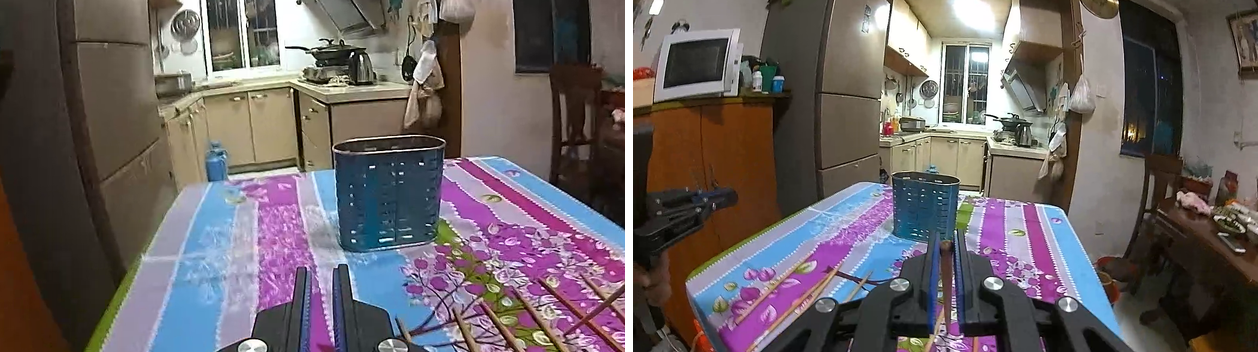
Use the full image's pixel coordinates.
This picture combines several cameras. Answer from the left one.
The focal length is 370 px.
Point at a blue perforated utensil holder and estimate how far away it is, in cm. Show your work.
Location: (388, 191)
Edges: (336, 197), (440, 189)
Size in the image = √((440 − 336)² + (197 − 189)²) = 104 px
Actual size ≈ 14.8 cm
Depth = focal length × actual size / size in the image = 370 × 14.8 / 104 = 52.7 cm
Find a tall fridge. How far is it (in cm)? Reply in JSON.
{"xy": [105, 60], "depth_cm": 85.2}
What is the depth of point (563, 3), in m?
1.738
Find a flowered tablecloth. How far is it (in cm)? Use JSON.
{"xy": [212, 288], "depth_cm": 45.1}
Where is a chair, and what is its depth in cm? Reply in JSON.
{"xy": [574, 119], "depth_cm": 177.6}
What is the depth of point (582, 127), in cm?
177.4
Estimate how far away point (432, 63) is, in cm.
165.9
